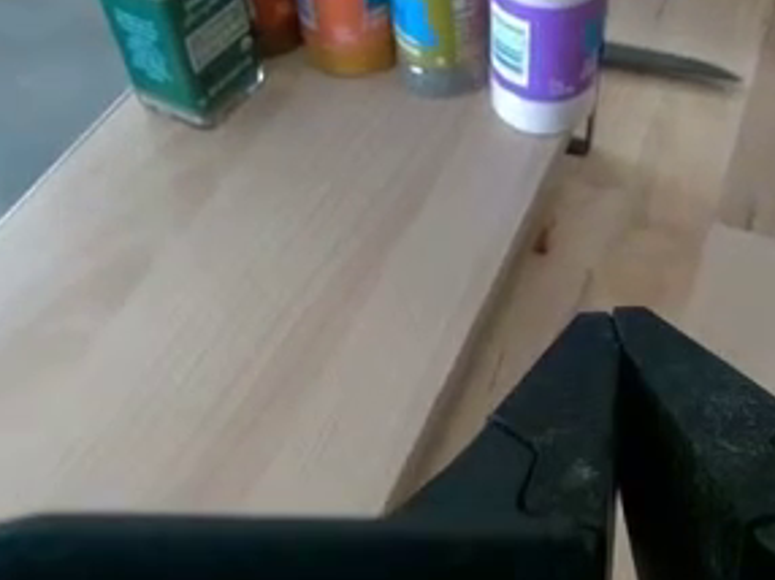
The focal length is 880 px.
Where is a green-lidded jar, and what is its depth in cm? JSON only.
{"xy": [174, 1], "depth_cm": 34.0}
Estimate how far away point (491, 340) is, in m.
0.367
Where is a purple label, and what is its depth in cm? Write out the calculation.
Position in the image: (548, 39)
Opposite edges: (491, 44), (600, 44)
Size in the image = 600 - 491 = 109 px
Real size ≈ 4.4 cm
Distance = focal length × real size / size in the image = 880 × 4.4 / 109 = 35.5 cm
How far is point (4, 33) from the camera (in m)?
1.742
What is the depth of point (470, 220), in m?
0.354
